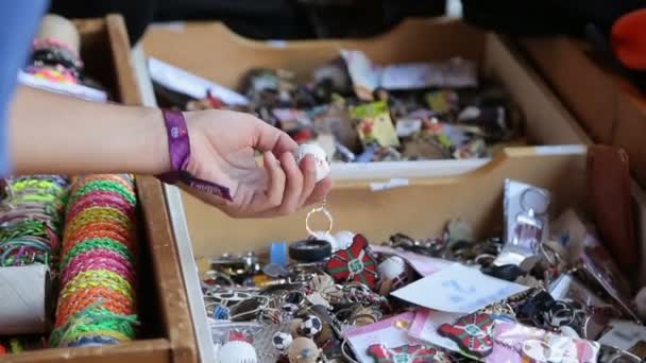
Less than 2 m from the camera: is that where the white paper tag seen at column 458, row 290 is? Answer yes or no.
yes
I want the depth gap: how far behind the purple wristband seen at column 184, row 157 is the magnet souvenir seen at column 354, row 264? Round it.
roughly 0.2 m
Please tell me the depth of the wooden box seen at column 386, row 48 as seen from the camera. Round it.
roughly 1.8 m
What's the additional depth of the surface at column 494, row 103 compared with the surface at column 420, row 303? Round it.
roughly 0.5 m
Camera distance of the surface at column 52, row 119? Round it.
roughly 1.0 m
Need depth of the surface at column 564, row 22 from the camera. Round it.
roughly 1.6 m
